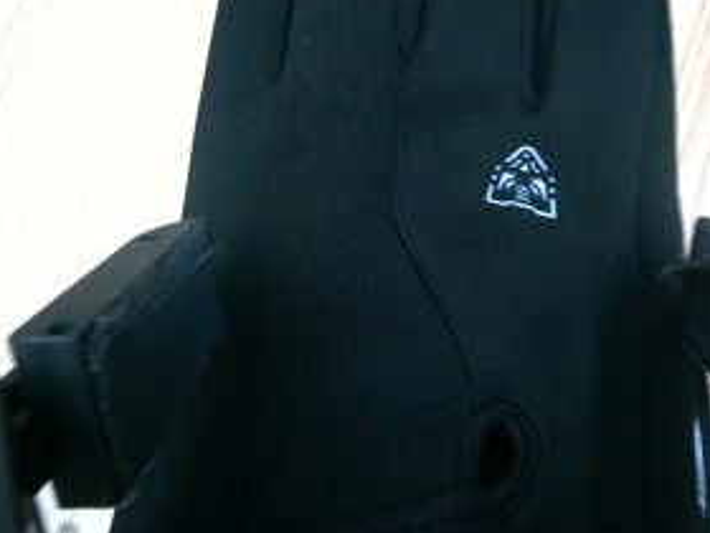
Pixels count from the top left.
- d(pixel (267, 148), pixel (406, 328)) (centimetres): 4.8
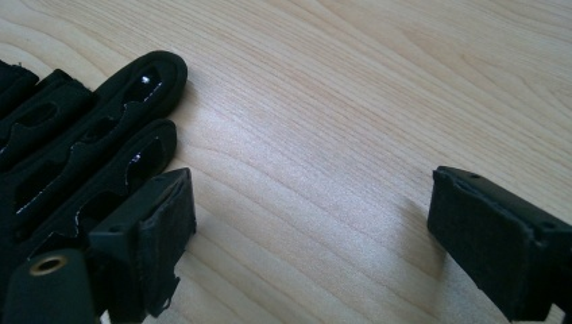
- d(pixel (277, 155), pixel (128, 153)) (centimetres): 5.5
